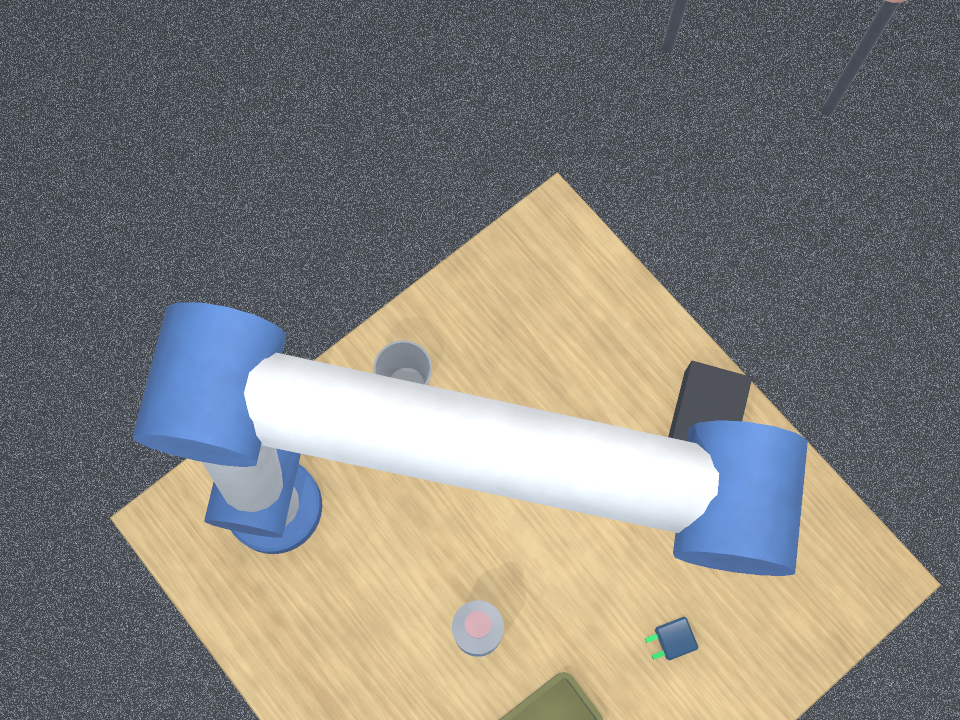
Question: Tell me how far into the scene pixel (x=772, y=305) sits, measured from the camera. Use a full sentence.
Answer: Pixel (x=772, y=305) has a depth from the camera of 7.9 ft.

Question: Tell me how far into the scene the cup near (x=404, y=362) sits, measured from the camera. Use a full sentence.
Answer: The cup near (x=404, y=362) has a depth from the camera of 5.1 ft.

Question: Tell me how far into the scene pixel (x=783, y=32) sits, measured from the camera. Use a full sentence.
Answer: Pixel (x=783, y=32) has a depth from the camera of 8.5 ft.

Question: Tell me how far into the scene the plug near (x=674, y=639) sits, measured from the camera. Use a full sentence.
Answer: The plug near (x=674, y=639) has a depth from the camera of 4.7 ft.

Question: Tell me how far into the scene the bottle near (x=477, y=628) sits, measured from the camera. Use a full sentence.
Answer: The bottle near (x=477, y=628) has a depth from the camera of 4.2 ft.

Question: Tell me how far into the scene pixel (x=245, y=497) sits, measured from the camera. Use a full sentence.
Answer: Pixel (x=245, y=497) has a depth from the camera of 3.9 ft.

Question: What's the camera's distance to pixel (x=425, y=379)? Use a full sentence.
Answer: The z-distance from the camera to pixel (x=425, y=379) is 5.0 ft.

